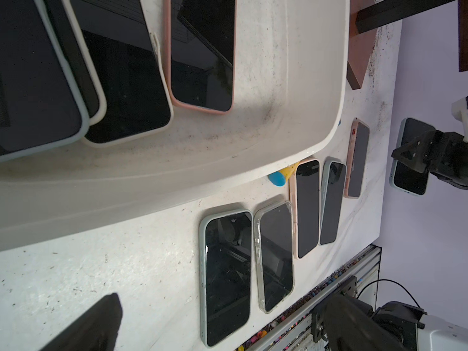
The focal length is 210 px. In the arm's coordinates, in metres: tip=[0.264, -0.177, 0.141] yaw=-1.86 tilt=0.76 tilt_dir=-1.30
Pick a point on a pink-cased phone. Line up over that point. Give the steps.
Pink-cased phone: pixel (176, 101)
Spot straight below the gripper: (137, 235)
Gap right in the image ≈ 0.034 m
Gap up in the image ≈ 0.112 m
Image right, in the arm's axes = (cos(yaw), sin(yaw)) = (cos(-1.86), sin(-1.86)) = (-0.285, -0.958)
Image up, in the arm's axes = (-sin(yaw), cos(yaw)) = (0.958, -0.285)
Move = gap right · image right + gap up · image up = 0.034 · (-0.285, -0.958) + 0.112 · (0.958, -0.285) = (0.098, -0.064) m
Target = tip + move = (0.264, -0.177) + (0.098, -0.064) = (0.362, -0.241) m
Length of the move = √(0.098² + (-0.064)²) = 0.117 m
Lined up to begin with (within 0.02 m)? 0.117 ≥ 0.02, so no
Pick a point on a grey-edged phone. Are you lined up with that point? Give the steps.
Grey-edged phone: pixel (335, 170)
Spot straight below the gripper: (137, 235)
Gap right in the image ≈ 0.360 m
Gap up in the image ≈ 0.049 m
Image right, in the arm's axes = (cos(yaw), sin(yaw)) = (cos(-1.86), sin(-1.86)) = (-0.285, -0.958)
Image up, in the arm's axes = (-sin(yaw), cos(yaw)) = (0.958, -0.285)
Move = gap right · image right + gap up · image up = 0.360 · (-0.285, -0.958) + 0.049 · (0.958, -0.285) = (-0.056, -0.359) m
Target = tip + move = (0.264, -0.177) + (-0.056, -0.359) = (0.208, -0.536) m
Length of the move = √((-0.056)² + (-0.359)²) = 0.363 m
Lined up (within 0.02 m)? 0.363 ≥ 0.02, so no
